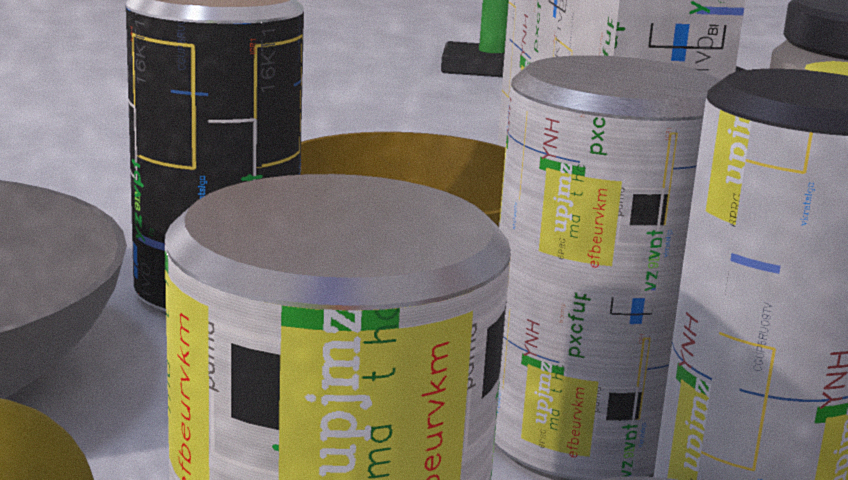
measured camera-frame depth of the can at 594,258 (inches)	13.6
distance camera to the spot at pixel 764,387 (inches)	11.9
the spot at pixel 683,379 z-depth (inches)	12.6
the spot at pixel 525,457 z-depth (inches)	14.8
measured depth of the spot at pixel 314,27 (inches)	41.8
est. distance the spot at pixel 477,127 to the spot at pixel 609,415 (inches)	16.9
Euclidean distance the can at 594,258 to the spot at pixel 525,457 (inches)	2.8
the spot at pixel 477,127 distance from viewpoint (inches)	30.4
